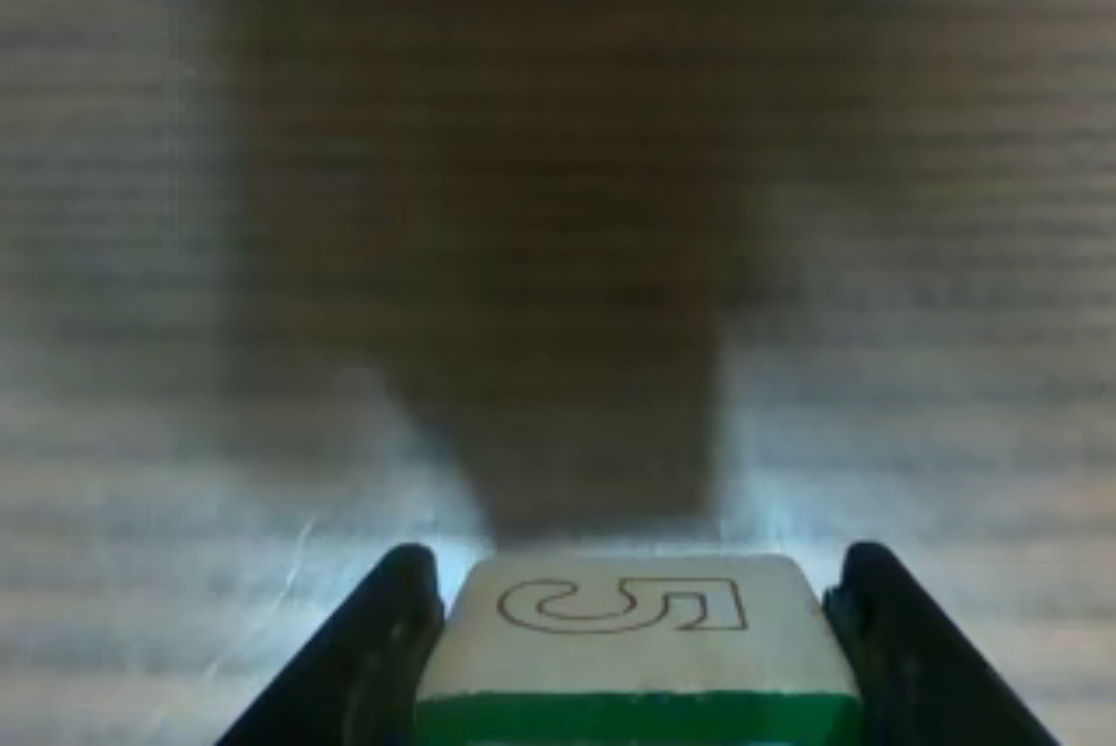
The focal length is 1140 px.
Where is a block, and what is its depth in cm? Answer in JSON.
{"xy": [634, 702], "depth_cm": 7.1}
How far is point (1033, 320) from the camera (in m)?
0.126
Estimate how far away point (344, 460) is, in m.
0.122
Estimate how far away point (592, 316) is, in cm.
12.2
